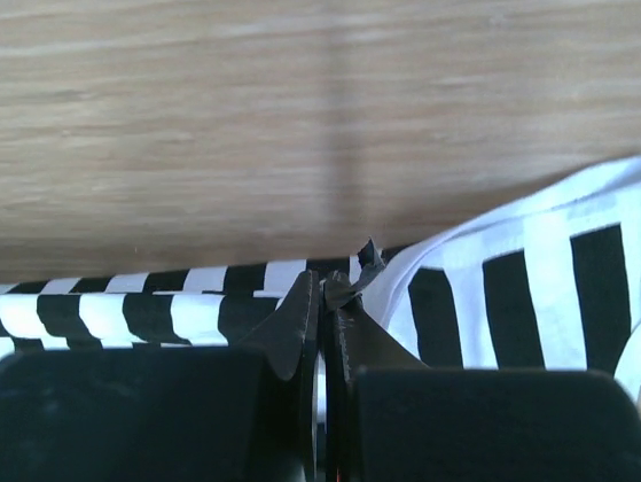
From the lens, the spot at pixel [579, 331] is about 19 cm away.
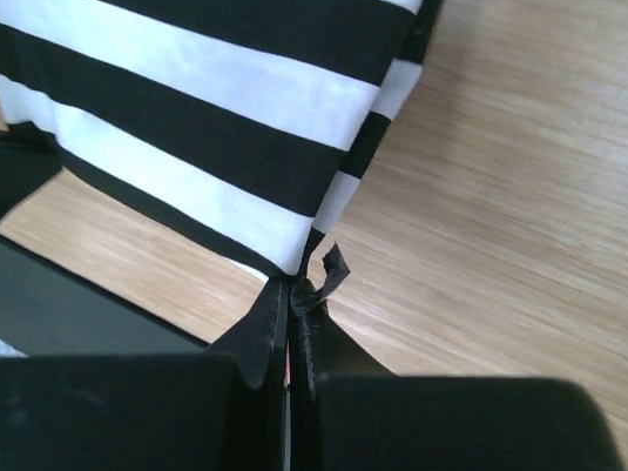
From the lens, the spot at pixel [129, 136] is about 16 cm away.
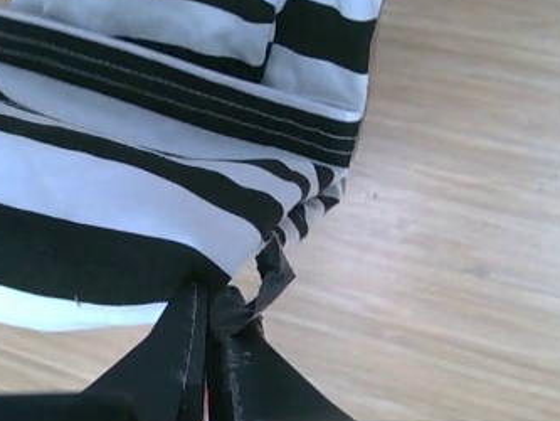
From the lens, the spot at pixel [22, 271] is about 15 cm away.
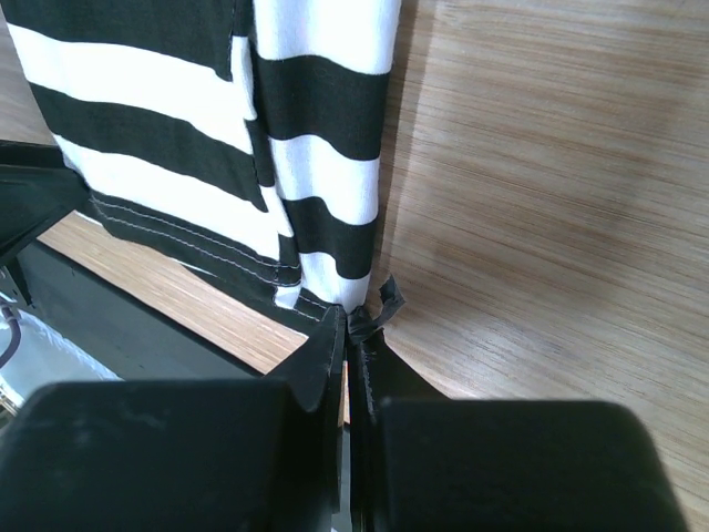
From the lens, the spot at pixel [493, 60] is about 9 cm away.
